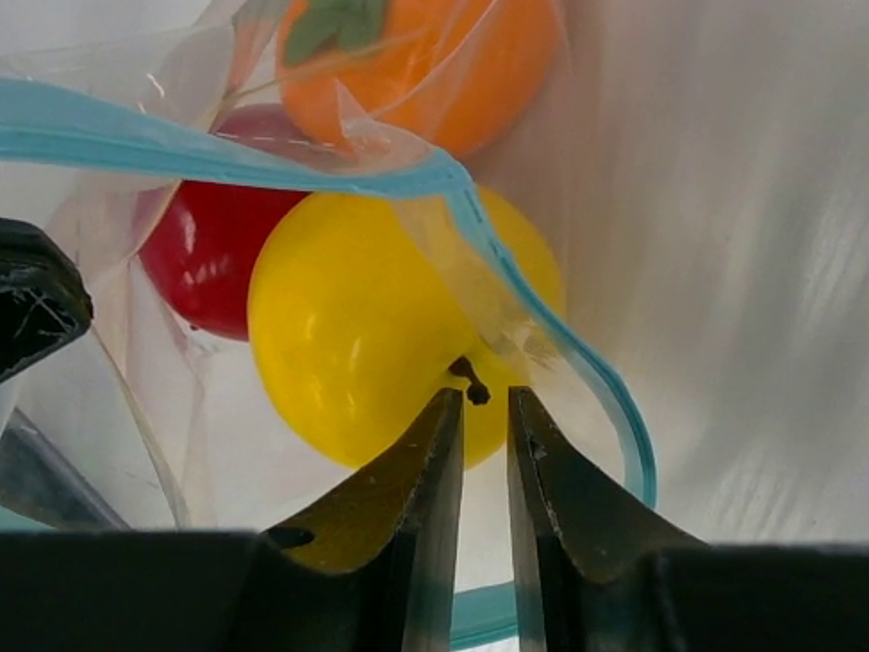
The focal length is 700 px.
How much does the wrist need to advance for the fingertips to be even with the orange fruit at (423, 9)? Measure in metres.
0.072
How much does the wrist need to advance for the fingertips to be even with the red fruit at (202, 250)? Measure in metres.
0.056
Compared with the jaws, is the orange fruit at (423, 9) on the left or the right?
left
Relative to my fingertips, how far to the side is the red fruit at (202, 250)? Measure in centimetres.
left: 7.9
